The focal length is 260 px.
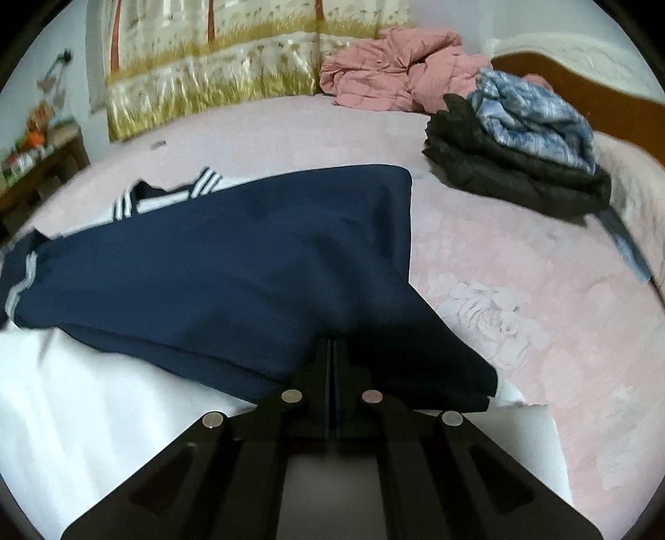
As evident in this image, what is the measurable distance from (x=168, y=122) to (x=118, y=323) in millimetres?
1298

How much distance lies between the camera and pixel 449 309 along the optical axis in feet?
0.484

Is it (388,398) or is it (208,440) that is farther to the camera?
(388,398)

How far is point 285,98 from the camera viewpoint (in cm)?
89.7

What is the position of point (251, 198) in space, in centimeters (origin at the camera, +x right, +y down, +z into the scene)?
(-7.8, -7.9, 22.8)

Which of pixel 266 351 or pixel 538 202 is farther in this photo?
pixel 538 202

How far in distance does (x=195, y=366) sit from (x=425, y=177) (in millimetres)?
315

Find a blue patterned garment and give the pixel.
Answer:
(527, 137)

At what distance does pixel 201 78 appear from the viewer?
827 millimetres

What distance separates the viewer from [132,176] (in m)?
0.413

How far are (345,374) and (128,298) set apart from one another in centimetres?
17.2

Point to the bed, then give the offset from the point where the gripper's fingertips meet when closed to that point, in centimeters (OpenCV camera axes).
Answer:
(519, 270), offset (15.5, -4.5, 4.4)

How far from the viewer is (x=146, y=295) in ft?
0.500

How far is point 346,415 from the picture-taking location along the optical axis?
72mm

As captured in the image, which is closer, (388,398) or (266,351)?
(388,398)

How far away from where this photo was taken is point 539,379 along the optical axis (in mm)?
108

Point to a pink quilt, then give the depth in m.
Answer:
[394, 67], 0.663 m

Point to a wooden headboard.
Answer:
[602,104]

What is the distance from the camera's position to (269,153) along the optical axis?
14.92 inches

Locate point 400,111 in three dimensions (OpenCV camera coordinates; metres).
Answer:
(0.211, -0.528, 0.655)

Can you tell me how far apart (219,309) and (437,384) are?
0.413 ft
